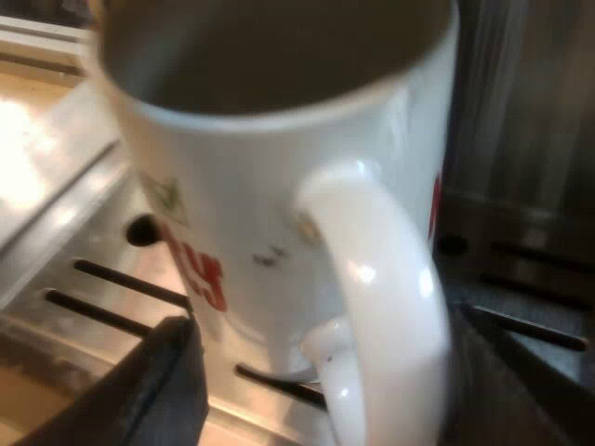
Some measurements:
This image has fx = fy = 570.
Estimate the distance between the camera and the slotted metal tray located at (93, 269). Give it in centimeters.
21.2 centimetres
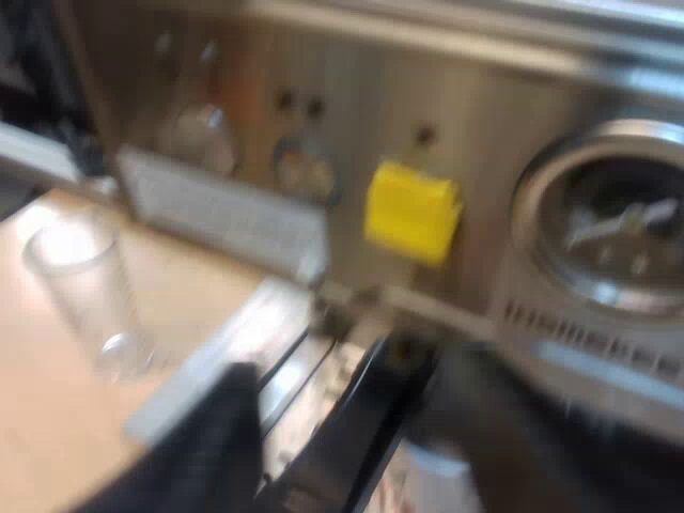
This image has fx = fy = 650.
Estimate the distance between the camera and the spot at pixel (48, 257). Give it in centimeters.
40.2 centimetres
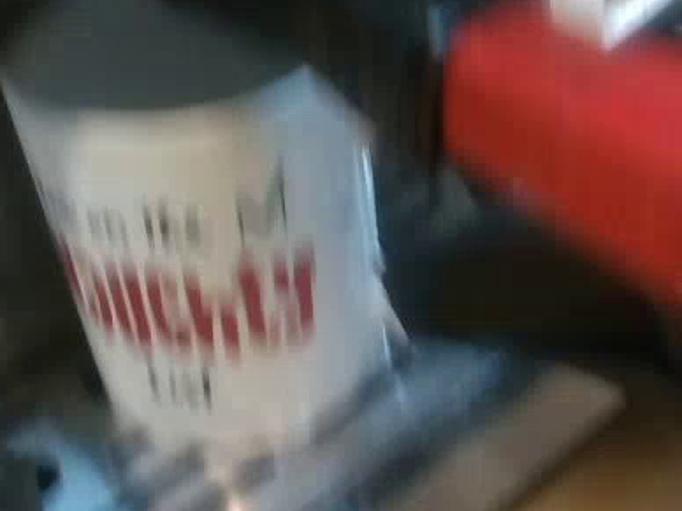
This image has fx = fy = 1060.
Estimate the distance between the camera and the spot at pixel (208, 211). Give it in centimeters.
22.6 centimetres
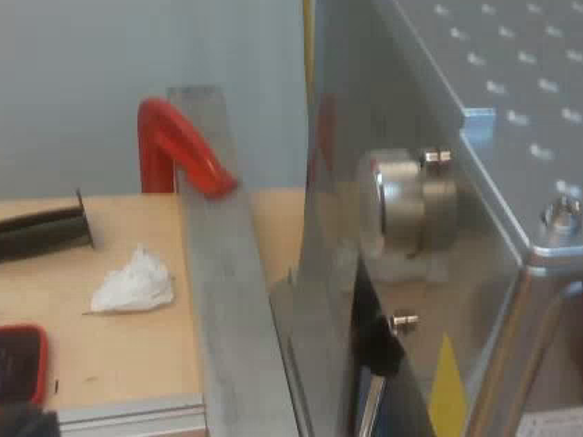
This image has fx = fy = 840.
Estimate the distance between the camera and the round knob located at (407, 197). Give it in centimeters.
27.5 centimetres
